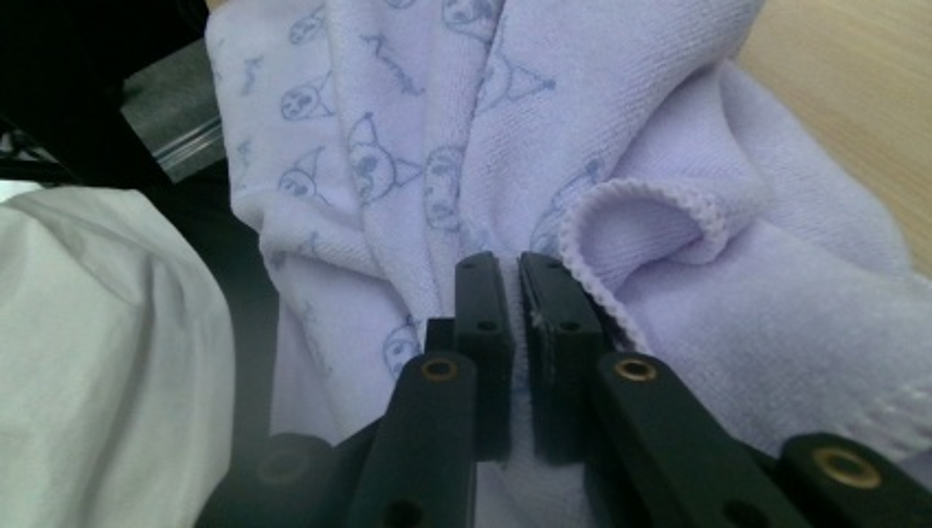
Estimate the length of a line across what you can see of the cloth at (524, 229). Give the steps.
Physical span ≈ 18.1 cm
Opposite edges: (258, 229), (895, 229)
Span in the image = 895 − 258 = 637 px
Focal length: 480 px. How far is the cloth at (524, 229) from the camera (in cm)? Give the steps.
Depth = focal length × physical span ÷ span in the image = 480 × 18.1 ÷ 637 = 13.6 cm
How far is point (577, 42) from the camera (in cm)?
12.7
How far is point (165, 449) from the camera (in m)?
0.196
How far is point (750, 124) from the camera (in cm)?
13.9
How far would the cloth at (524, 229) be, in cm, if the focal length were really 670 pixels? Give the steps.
Depth = focal length × physical span ÷ span in the image = 670 × 18.1 ÷ 637 = 19.0 cm
